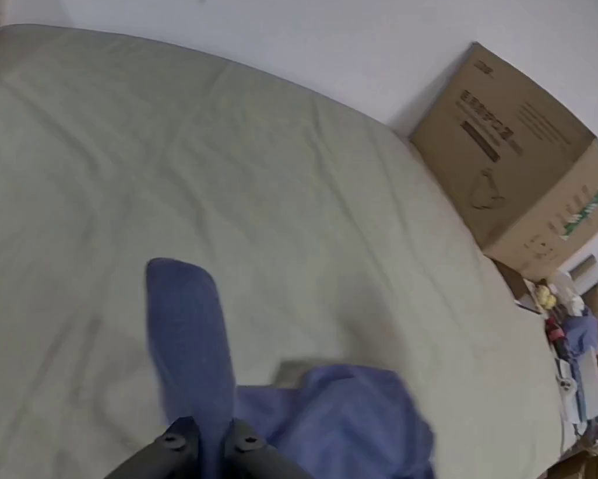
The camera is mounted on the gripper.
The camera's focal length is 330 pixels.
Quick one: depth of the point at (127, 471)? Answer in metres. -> About 0.060 m
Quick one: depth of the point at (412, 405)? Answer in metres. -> About 0.350 m
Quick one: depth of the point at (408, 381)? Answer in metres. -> About 0.419 m
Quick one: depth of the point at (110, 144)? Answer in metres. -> About 0.417 m
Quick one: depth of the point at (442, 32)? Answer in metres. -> About 0.997 m
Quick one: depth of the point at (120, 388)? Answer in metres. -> About 0.230 m
